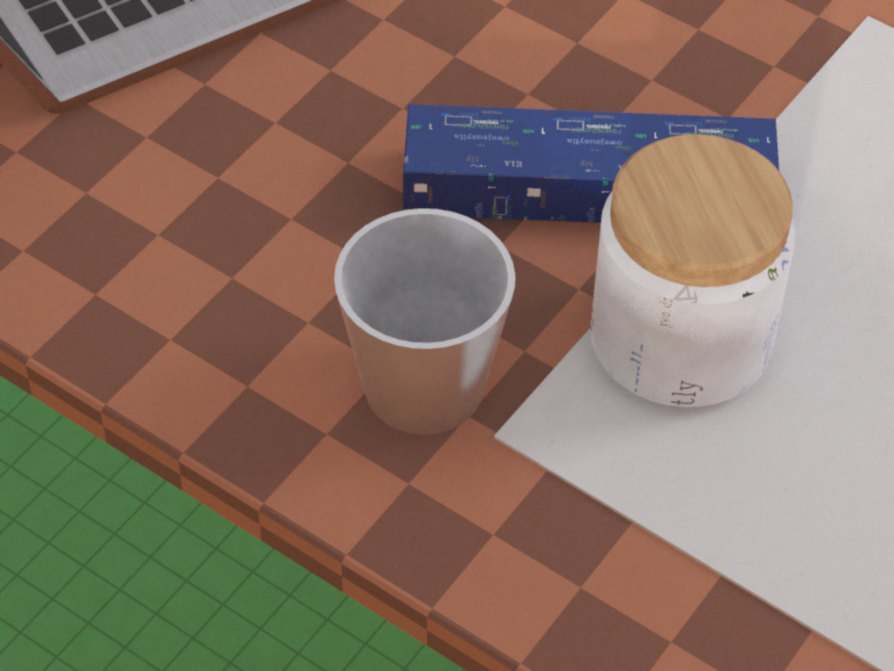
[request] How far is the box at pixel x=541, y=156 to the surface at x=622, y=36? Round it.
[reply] 13 centimeters
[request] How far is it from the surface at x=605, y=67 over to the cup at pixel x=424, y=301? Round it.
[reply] 20 centimeters
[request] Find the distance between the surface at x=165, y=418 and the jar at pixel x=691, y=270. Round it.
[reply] 25 centimeters
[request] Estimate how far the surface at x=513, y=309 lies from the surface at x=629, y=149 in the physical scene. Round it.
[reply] 10 centimeters
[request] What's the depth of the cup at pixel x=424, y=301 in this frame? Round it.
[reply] 102 centimeters
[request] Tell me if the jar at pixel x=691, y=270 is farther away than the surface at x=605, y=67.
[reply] no
